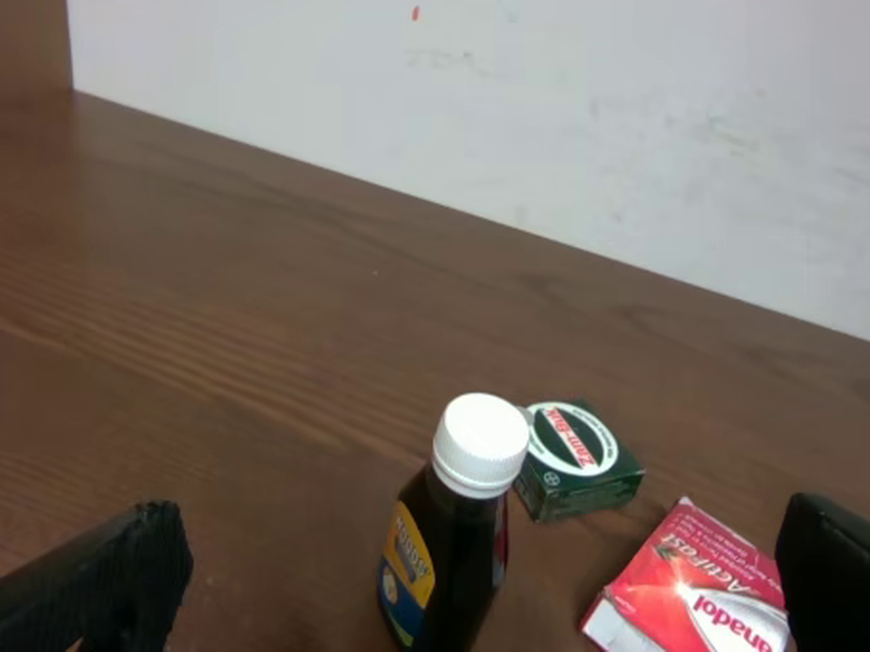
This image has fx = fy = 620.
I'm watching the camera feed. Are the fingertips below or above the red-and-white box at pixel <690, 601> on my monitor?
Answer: Above.
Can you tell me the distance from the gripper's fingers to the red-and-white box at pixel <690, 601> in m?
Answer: 0.204 m.
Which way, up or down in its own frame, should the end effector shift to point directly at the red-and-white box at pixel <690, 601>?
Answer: Down.
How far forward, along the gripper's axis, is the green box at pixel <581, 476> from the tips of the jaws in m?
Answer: 0.174 m.
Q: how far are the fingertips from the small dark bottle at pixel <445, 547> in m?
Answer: 0.121 m.
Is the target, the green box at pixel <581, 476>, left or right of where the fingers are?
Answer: Right.
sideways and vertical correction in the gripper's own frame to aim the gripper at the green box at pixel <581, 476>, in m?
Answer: Right by 0.058 m, then down by 0.142 m.
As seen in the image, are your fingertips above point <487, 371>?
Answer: No.
